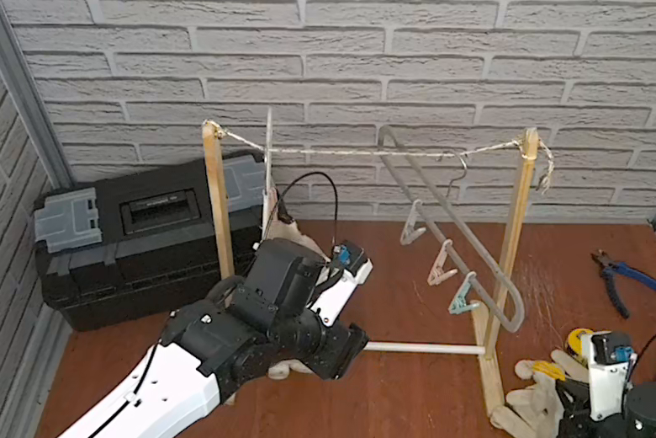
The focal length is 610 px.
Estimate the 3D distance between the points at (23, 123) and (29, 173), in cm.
8.8
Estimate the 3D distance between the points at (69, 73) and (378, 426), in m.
0.776
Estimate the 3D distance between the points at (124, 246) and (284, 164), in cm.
36.0
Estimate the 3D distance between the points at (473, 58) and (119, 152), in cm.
66.7
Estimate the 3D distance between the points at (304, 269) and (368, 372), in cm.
47.7
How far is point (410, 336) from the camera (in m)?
1.054
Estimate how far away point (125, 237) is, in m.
0.964
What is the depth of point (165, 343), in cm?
52.0
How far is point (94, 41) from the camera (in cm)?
98.2
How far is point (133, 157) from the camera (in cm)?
115.9
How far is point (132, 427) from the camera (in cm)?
46.6
